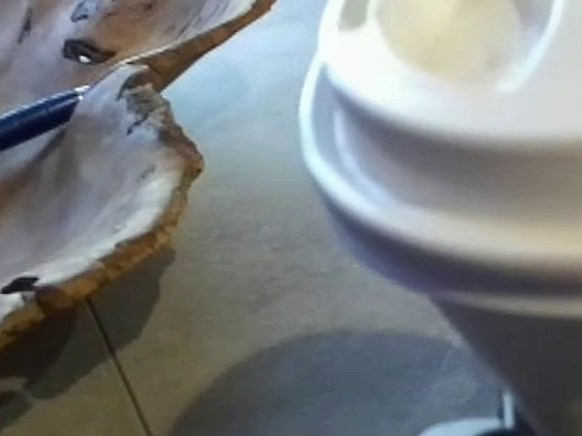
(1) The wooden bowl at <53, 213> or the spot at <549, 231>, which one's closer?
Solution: The spot at <549, 231>
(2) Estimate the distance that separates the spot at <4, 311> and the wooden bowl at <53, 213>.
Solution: 0.093m
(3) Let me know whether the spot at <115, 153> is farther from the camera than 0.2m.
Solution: Yes
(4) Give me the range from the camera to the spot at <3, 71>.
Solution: 0.433m
